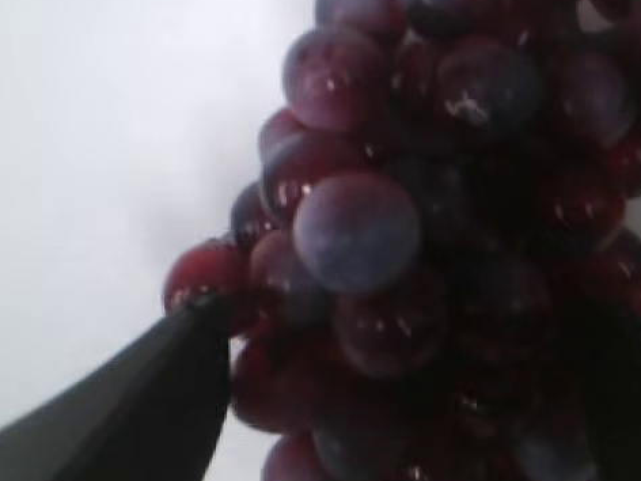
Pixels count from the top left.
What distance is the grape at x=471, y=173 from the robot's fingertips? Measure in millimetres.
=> around 34 millimeters
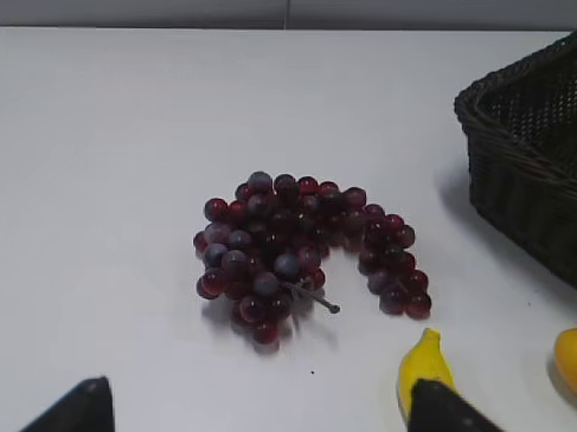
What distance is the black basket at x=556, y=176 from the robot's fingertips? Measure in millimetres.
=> around 345 millimeters
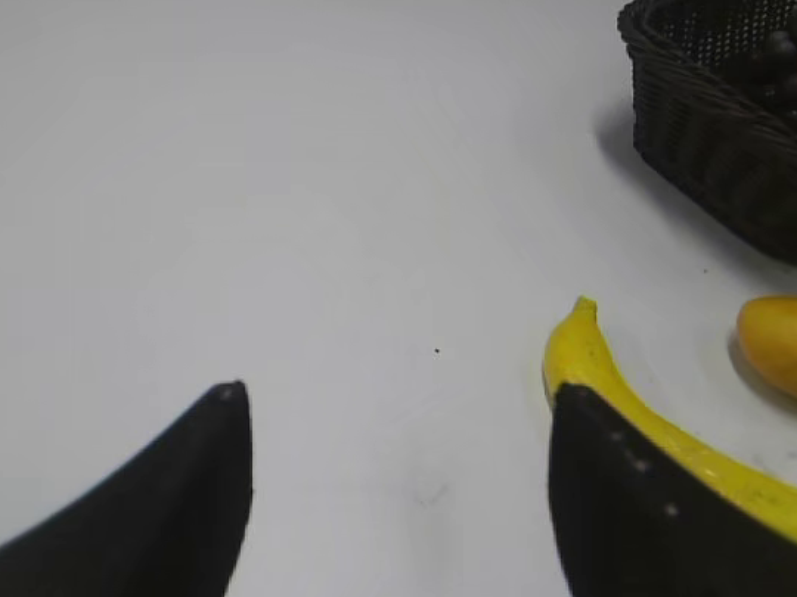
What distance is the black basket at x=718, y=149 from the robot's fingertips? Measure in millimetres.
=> around 363 millimeters
